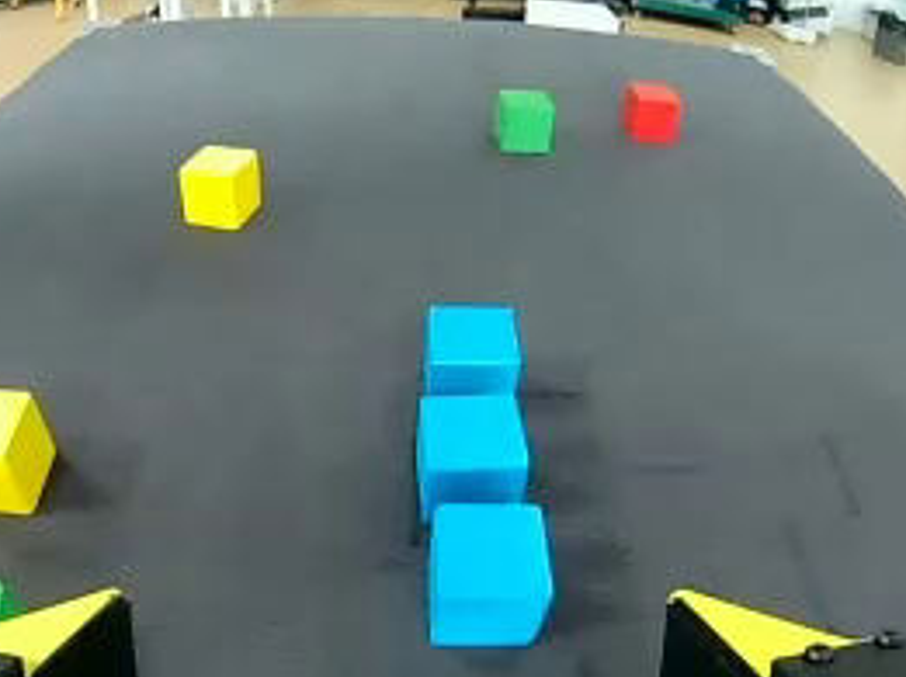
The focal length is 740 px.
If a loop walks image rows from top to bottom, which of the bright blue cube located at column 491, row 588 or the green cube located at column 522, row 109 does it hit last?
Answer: the bright blue cube
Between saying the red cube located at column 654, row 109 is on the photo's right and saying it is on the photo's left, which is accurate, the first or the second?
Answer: the first
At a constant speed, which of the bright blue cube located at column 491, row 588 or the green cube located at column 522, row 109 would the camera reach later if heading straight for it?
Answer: the green cube
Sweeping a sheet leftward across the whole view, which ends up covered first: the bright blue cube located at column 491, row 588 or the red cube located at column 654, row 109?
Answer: the red cube
